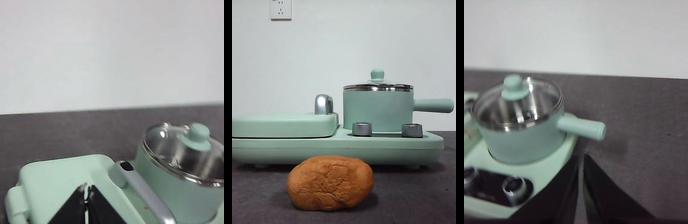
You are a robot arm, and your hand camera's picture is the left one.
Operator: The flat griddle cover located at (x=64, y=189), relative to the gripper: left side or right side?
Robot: left
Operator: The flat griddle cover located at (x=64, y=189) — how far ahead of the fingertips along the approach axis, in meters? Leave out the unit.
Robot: 0.238
